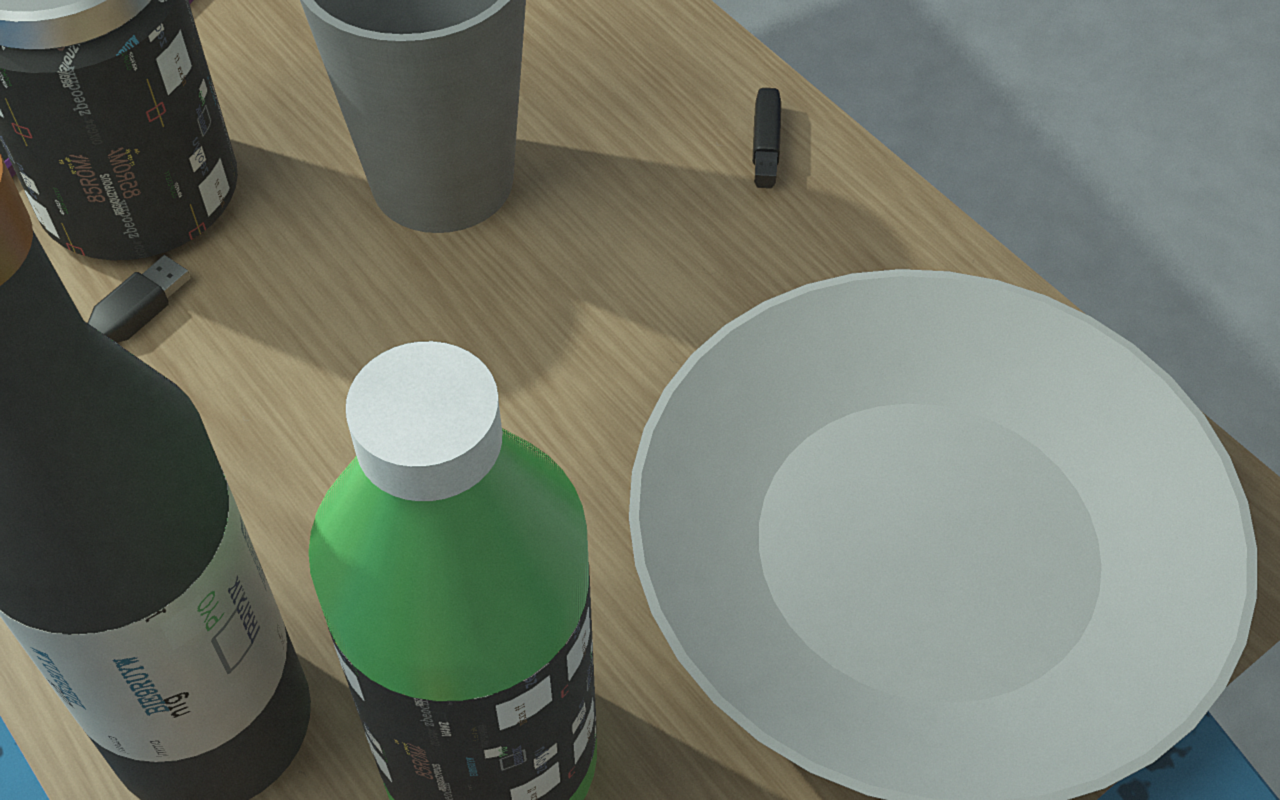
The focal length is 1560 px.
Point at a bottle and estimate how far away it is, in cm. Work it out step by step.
Pixel: (457, 589)
Opposite edges: (312, 579), (588, 566)
Size in the image = √((588 − 312)² + (579 − 566)²) = 276 px
True size ≈ 6.1 cm
Distance = focal length × true size ÷ size in the image = 1560 × 6.1 ÷ 276 = 34.5 cm
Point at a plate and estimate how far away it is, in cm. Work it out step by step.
Pixel: (943, 539)
Opposite edges: (631, 534), (1253, 534)
Size in the image = 1253 − 631 = 622 px
True size ≈ 18.7 cm
Distance = focal length × true size ÷ size in the image = 1560 × 18.7 ÷ 622 = 46.9 cm
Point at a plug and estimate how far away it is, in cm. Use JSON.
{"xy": [138, 300], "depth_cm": 53.7}
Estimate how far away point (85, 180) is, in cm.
51.9
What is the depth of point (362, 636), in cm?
33.7
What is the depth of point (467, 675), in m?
0.340
